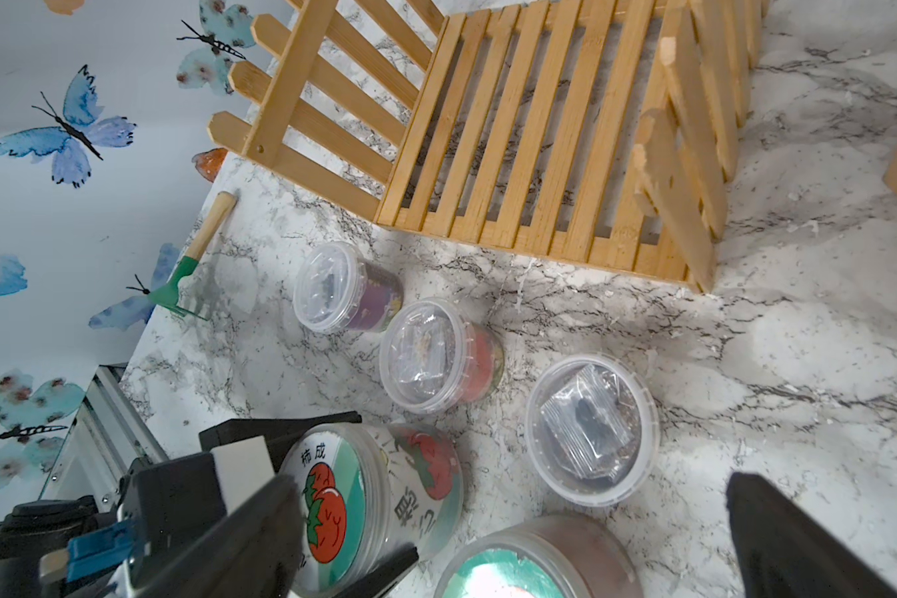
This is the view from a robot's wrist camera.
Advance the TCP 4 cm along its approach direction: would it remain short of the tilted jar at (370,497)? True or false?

true

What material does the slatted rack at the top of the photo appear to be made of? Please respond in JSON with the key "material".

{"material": "wood"}

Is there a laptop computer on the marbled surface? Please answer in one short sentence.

No, there is no laptop computer on the marbled surface.

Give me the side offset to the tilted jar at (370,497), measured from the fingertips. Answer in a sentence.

The horizontal offset in the image from the tool tip to the tilted jar at (370,497) is 6.9 cm left.

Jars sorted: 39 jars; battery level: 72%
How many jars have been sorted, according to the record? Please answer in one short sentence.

According to the record, 39 jars have been sorted.

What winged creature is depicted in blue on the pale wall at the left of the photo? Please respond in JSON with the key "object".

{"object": "butterfly"}

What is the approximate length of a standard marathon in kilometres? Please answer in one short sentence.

A standard marathon is approximately 42.2 kilometres long.

